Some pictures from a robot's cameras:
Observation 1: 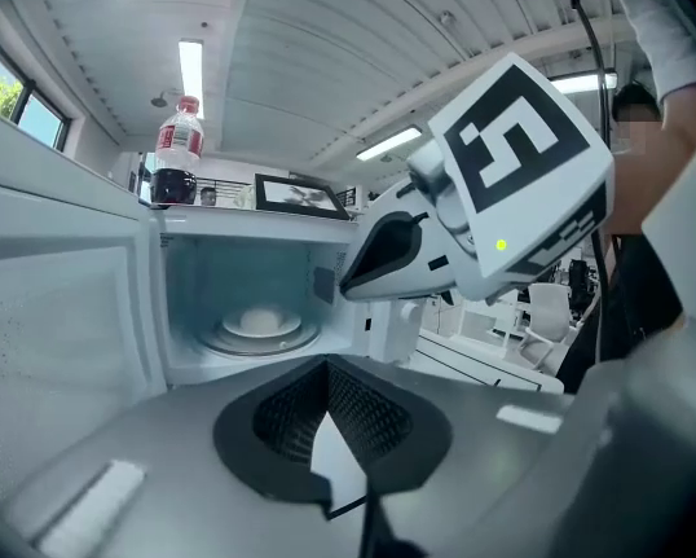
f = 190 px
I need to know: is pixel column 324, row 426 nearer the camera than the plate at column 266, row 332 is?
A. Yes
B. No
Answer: A
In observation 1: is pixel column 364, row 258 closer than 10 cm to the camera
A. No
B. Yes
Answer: A
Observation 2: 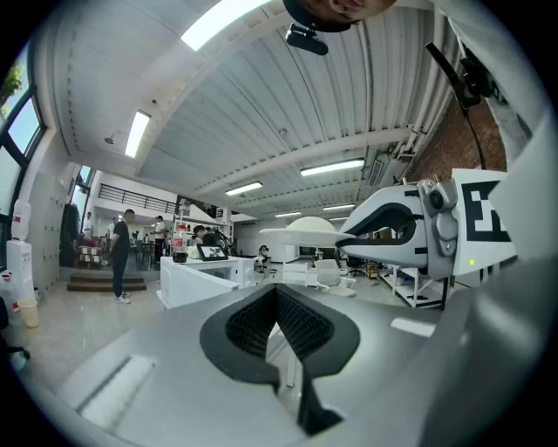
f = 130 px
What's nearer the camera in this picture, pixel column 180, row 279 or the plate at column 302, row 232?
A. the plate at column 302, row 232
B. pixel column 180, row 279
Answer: A
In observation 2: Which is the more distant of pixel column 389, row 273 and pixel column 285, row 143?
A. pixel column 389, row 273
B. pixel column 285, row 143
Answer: A
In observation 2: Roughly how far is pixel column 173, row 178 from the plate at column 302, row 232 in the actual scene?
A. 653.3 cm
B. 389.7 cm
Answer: B
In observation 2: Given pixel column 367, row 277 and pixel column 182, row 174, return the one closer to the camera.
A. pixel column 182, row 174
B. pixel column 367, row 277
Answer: A
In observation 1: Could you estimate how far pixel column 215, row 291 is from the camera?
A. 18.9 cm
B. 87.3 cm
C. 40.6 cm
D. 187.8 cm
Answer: C
